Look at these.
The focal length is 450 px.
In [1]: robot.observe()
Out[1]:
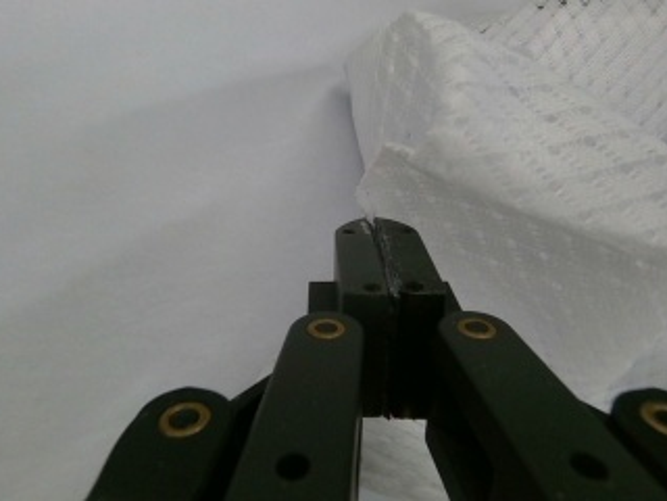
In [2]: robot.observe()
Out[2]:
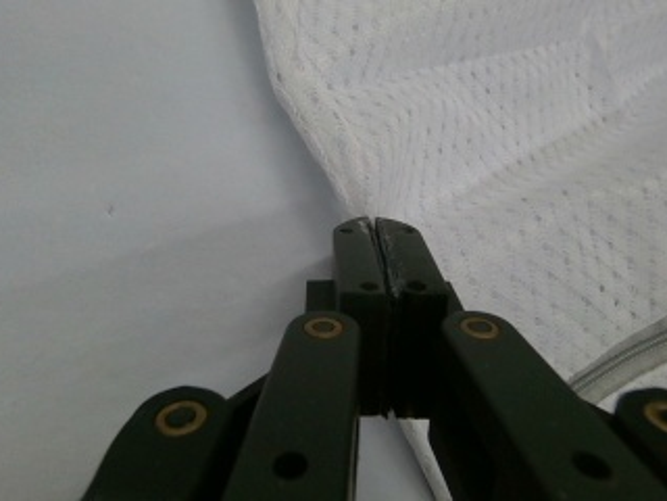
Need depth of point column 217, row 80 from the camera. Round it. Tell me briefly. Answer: I'd say 13 centimeters.
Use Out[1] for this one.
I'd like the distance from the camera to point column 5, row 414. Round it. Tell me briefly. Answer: Approximately 11 centimeters.
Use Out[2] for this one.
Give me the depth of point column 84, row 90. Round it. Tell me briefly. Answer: Around 11 centimeters.
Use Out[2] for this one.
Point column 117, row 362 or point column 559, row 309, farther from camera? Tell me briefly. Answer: Point column 559, row 309 is further away.
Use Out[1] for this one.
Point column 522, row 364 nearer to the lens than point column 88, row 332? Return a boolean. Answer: true
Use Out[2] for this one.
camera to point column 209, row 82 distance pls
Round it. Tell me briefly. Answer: Point column 209, row 82 sits about 13 centimeters away.
